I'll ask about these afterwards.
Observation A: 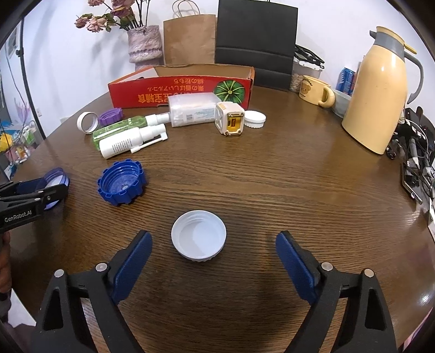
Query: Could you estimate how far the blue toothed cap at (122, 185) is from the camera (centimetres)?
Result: about 16.4 cm
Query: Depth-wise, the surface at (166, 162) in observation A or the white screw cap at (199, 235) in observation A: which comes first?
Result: the white screw cap at (199, 235) in observation A
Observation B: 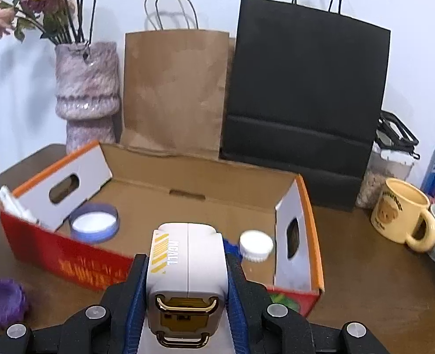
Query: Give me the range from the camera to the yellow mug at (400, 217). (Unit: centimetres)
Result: about 35.3 cm
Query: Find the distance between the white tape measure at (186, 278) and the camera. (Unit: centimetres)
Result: about 9.6 cm
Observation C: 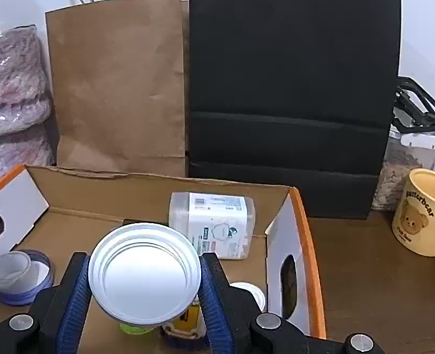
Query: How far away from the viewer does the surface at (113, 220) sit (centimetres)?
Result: about 37.1 cm
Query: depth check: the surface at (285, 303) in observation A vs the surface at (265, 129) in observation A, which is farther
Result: the surface at (265, 129) in observation A
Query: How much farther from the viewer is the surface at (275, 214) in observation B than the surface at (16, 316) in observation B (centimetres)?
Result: about 23.4 cm
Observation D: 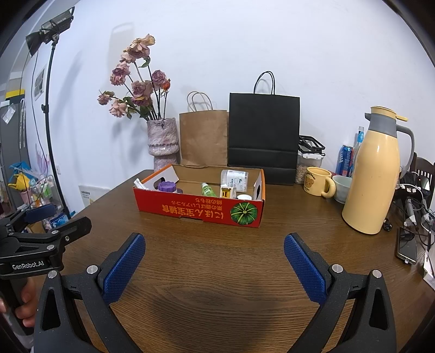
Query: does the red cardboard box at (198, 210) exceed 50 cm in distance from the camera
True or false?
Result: false
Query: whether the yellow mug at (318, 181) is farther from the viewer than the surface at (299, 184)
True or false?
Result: false
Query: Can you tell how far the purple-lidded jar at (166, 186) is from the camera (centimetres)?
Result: about 46.0 cm
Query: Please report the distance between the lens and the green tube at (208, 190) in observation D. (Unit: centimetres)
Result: about 46.6 cm
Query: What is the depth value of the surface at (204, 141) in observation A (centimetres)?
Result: about 23.2 cm
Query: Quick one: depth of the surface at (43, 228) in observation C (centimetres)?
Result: about 34.6 cm
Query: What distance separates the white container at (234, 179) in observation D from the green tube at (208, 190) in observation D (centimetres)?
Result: about 9.1 cm
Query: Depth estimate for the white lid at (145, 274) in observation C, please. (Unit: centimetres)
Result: about 10.7 cm
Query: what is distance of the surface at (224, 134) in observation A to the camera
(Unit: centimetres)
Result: about 24.0 cm
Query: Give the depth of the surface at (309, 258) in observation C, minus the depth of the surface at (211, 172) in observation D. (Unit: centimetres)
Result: -32.8 cm
